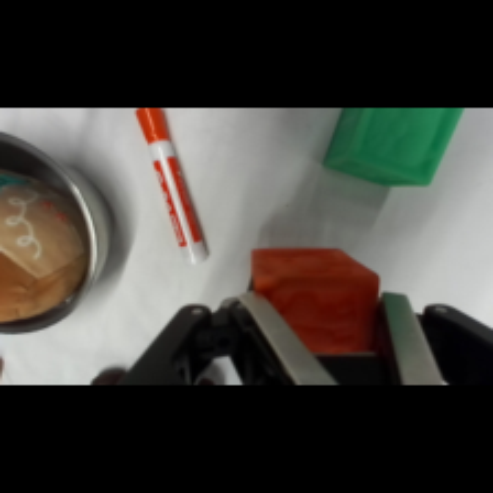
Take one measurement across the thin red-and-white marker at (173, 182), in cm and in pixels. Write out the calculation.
True span ≈ 1.6 cm
Edge pixels: (161, 187), (182, 180)
Apparent span = √((182 − 161)² + (187 − 180)²) = 22 px
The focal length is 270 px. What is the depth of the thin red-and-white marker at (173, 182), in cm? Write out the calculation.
Distance = focal length × true span / apparent span = 270 × 1.6 / 22 = 19.6 cm
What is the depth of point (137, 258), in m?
0.225
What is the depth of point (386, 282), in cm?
23.1
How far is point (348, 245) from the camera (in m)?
0.223
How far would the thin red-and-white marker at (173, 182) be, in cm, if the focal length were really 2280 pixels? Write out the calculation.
Distance = focal length × true span / apparent span = 2280 × 1.6 / 22 = 165.8 cm
